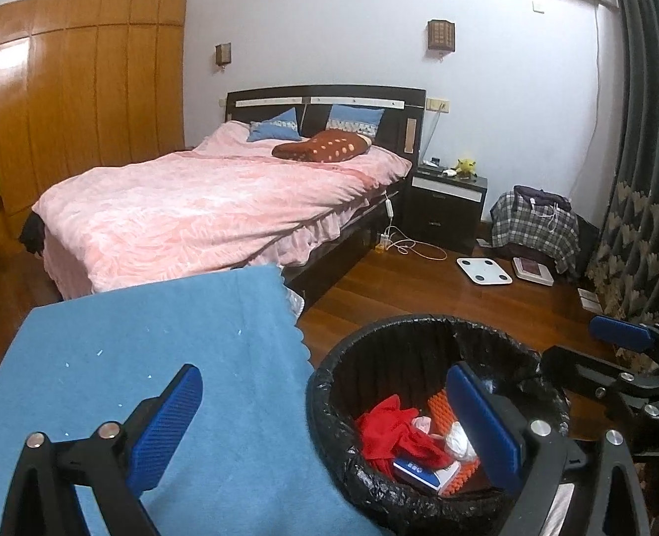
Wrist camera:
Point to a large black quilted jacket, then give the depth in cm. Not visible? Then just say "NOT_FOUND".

NOT_FOUND

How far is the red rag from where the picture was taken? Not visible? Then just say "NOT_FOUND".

Estimated at 38.1 cm.

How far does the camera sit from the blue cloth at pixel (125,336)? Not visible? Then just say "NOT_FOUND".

Roughly 40.6 cm from the viewpoint.

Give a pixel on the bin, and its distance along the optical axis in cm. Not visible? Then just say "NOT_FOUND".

(438,416), 41.9 cm

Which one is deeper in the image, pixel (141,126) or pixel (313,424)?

Pixel (141,126).

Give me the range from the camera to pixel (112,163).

Pixel (112,163) sits about 245.4 cm away.

